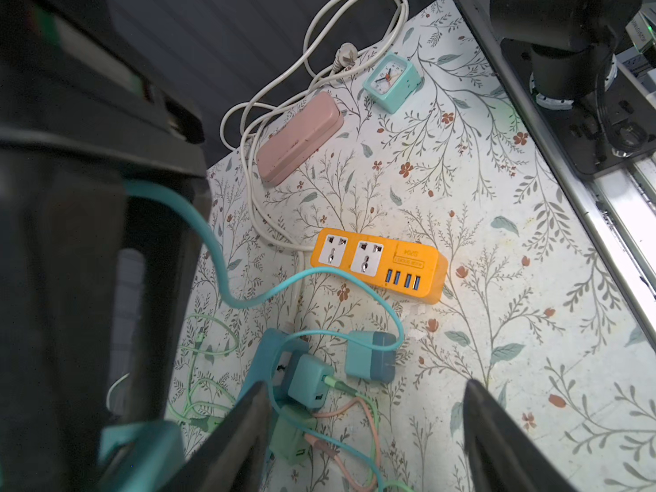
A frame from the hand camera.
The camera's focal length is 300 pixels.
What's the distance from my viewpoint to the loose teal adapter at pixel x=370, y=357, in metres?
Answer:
0.28m
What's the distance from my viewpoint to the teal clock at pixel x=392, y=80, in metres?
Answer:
0.41m
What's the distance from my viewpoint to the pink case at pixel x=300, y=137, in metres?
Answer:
0.47m
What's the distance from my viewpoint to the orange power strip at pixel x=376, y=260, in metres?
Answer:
0.31m
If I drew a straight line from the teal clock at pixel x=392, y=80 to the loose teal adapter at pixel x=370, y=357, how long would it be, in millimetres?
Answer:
330mm
